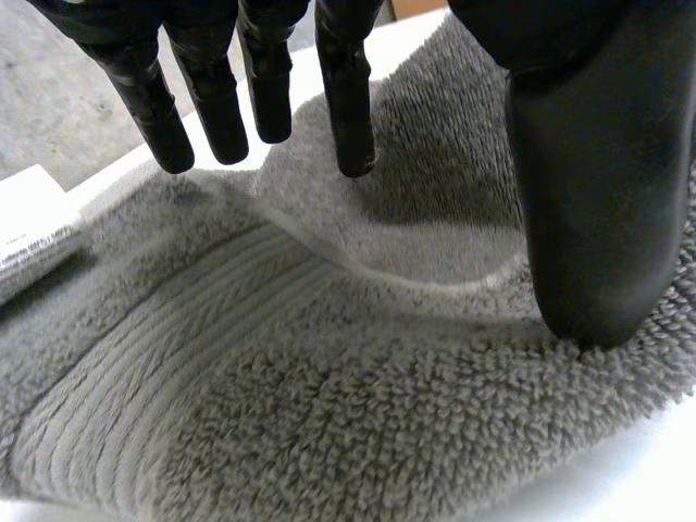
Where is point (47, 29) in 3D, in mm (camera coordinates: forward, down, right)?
(598, -332, -426)

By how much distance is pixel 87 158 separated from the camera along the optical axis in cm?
65.2

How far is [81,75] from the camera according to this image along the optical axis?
63.6cm

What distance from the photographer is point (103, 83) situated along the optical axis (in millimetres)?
662

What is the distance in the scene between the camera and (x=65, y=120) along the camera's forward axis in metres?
0.624

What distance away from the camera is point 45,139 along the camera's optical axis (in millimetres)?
604

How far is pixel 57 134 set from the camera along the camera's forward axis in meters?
0.616

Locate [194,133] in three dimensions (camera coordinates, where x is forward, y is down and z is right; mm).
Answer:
(694, -215, -253)

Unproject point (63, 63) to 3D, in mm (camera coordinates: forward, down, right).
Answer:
(616, -293, -416)

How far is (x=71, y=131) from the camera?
2.068 feet

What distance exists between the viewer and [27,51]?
58.2 centimetres

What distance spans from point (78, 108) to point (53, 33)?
0.102 metres

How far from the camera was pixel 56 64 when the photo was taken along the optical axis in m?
0.609

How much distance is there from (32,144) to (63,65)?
12.7 cm
